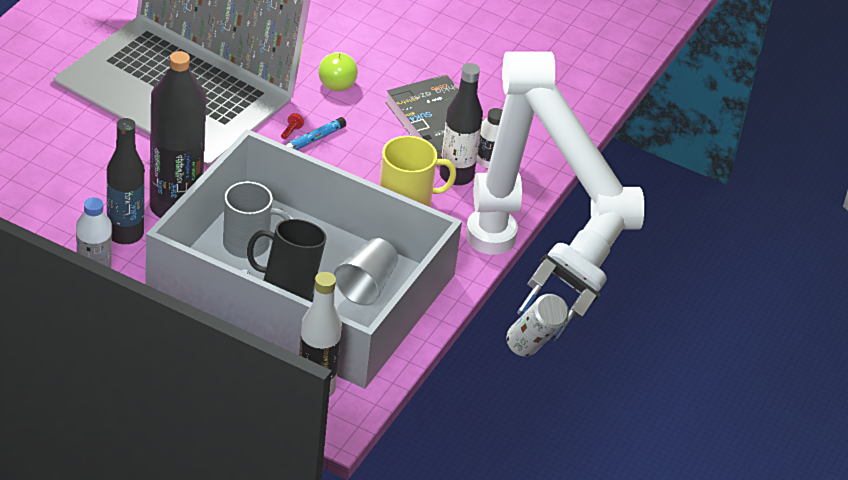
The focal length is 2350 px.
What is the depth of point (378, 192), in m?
3.777
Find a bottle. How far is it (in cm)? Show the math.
Position in the image: (176, 134)
Edges: (150, 133), (204, 135)
Size in the image = sqrt((204 - 150)**2 + (135 - 133)**2) = 54 px
Real size ~ 8.6 cm
Depth = focal length * real size / size in the image = 2350 * 8.6 / 54 = 374.3 cm
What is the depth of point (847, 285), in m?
5.001
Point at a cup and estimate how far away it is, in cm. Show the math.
Position in the image: (366, 272)
Edges: (344, 296), (393, 247)
Size in the image = sqrt((393 - 344)**2 + (296 - 247)**2) = 69 px
Real size ~ 11.2 cm
Depth = focal length * real size / size in the image = 2350 * 11.2 / 69 = 381.4 cm
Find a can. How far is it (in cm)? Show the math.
Position in the image: (537, 325)
Edges: (525, 312), (550, 337)
Size in the image = sqrt((550 - 525)**2 + (337 - 312)**2) = 35 px
Real size ~ 5.1 cm
Depth = focal length * real size / size in the image = 2350 * 5.1 / 35 = 342.4 cm
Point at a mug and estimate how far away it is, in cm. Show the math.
Position in the image: (413, 169)
Edges: (382, 154), (452, 184)
Size in the image = sqrt((452 - 382)**2 + (184 - 154)**2) = 76 px
Real size ~ 13.0 cm
Depth = focal length * real size / size in the image = 2350 * 13.0 / 76 = 402.0 cm
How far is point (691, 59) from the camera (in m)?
5.043
